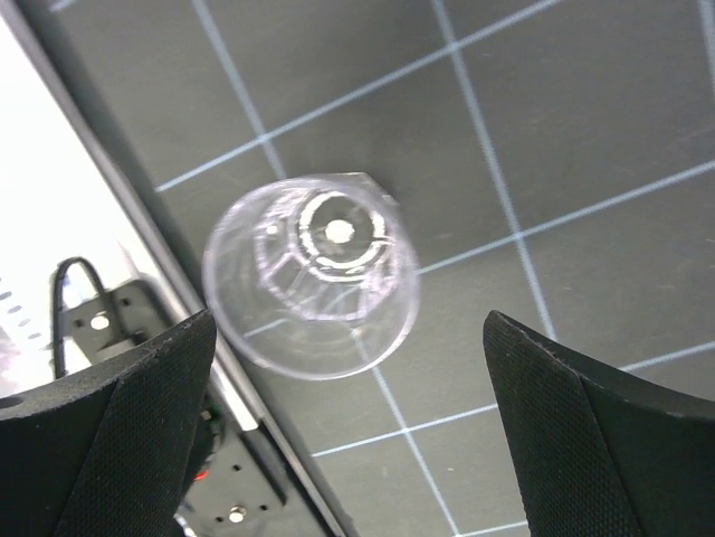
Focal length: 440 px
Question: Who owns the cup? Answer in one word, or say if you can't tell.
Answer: Unknown

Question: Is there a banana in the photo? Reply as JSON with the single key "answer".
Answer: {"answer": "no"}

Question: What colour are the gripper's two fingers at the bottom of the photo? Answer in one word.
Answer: Black

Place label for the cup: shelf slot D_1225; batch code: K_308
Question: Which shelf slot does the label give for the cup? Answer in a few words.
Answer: Shelf slot D_1225

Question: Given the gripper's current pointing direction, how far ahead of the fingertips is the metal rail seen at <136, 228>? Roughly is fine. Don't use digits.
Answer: Eleven centimetres.

